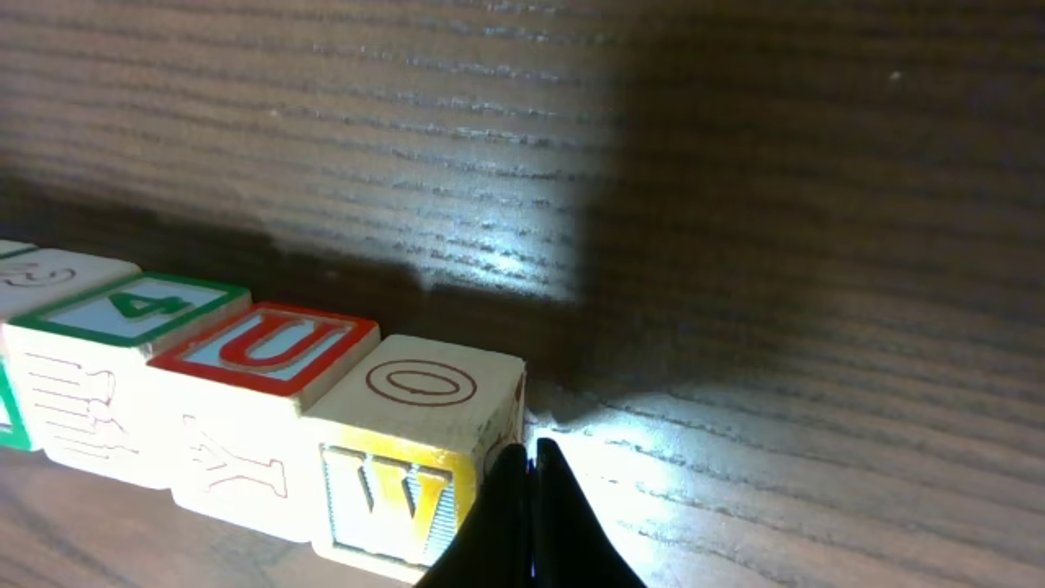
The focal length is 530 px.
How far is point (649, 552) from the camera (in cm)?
11.0
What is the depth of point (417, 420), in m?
0.086
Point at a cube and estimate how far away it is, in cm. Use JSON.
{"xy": [249, 373], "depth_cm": 8.9}
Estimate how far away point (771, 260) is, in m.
0.084
